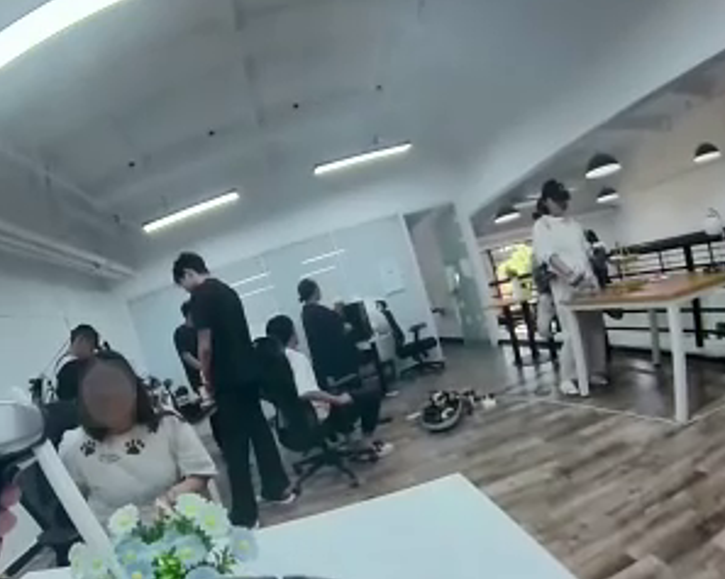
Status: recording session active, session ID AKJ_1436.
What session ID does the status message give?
The session ID is AKJ_1436.
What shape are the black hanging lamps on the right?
Dome-shaped
Do you think the spot at (128, 255) or the spot at (421, 142) is closer to the camera?
spot at (128, 255)
which is deeper the spot at (142, 448) or the spot at (511, 558)
spot at (142, 448)
Estimate the camera's range to the person at (130, 462). Answer in centimetres. Roughly is fine. Just the number.
87
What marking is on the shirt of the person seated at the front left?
The shirt has dark paw prints near the collar.
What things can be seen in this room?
There are several people, office chairs, tables, flowers, ceiling lights and hanging lamps in view.
